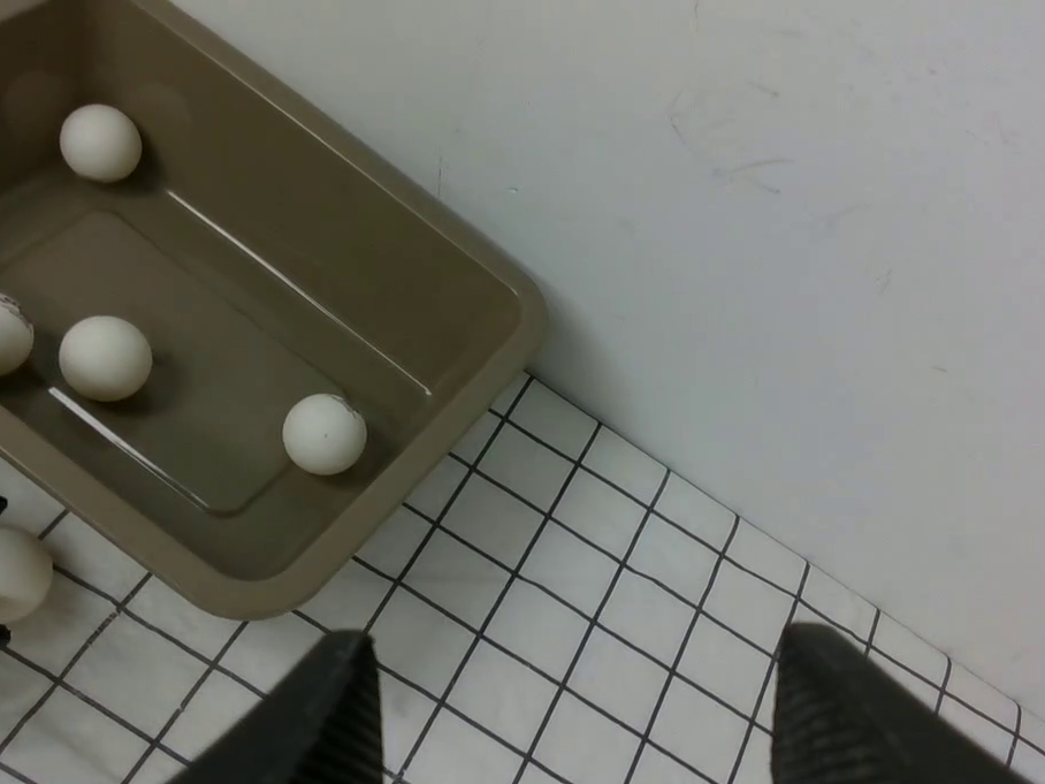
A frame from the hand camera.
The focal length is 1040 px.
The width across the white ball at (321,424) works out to 1.5 in.
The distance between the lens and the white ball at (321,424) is 19.5 in.
